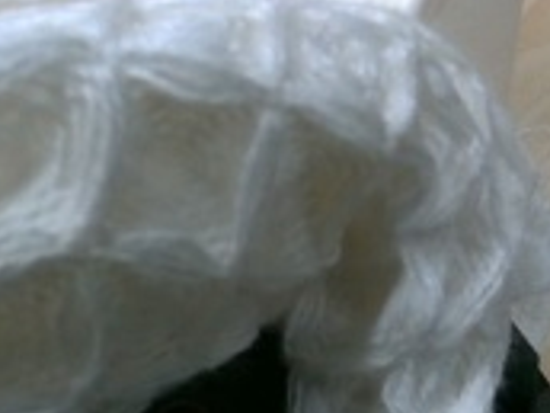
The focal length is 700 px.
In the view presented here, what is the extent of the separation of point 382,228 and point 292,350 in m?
0.016

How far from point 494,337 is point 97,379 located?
0.039 metres

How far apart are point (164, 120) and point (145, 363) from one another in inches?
0.91

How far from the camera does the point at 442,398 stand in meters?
0.068

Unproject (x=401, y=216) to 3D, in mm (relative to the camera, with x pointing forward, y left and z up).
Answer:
(63, -12, -1)

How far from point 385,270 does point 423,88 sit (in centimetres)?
1.7

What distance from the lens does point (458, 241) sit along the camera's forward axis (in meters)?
0.066

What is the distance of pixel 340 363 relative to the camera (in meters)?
0.067

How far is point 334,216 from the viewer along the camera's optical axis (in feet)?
0.202

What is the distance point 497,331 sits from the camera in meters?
0.069

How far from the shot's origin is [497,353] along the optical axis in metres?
0.070

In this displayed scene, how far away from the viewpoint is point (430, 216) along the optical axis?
0.210 feet

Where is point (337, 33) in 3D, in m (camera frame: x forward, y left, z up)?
(0.062, -0.006, 0.015)

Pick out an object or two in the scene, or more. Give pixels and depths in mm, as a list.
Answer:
- white waffle-weave cloth [91,334]: 58 mm

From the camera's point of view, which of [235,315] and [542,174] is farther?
[542,174]

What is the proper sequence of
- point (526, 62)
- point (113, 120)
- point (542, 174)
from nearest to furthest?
point (113, 120)
point (542, 174)
point (526, 62)

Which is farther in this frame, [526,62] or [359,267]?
[526,62]

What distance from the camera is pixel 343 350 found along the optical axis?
0.219 feet
